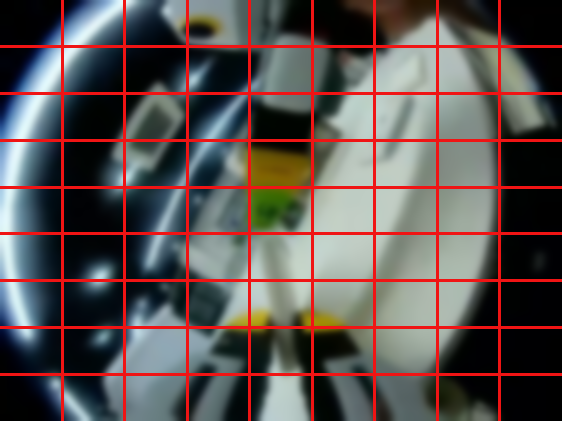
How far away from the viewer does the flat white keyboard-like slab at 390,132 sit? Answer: Roughly 17.2 centimeters.
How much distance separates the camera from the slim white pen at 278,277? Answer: Roughly 9.5 centimeters.
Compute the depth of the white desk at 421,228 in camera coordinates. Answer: Roughly 9.9 centimeters.
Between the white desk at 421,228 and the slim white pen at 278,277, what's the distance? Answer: Roughly 9.7 centimeters.
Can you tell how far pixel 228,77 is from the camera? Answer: Roughly 267.0 centimeters.
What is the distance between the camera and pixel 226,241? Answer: Roughly 532.2 centimeters.
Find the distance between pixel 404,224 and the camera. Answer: Roughly 11.7 centimeters.
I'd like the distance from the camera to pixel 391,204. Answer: Roughly 14.4 centimeters.
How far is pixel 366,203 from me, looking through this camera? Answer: Roughly 18.8 centimeters.
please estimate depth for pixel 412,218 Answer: Roughly 11.2 centimeters.
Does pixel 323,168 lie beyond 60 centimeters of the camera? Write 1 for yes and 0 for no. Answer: 0
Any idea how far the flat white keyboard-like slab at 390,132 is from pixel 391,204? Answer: Roughly 10.0 centimeters.
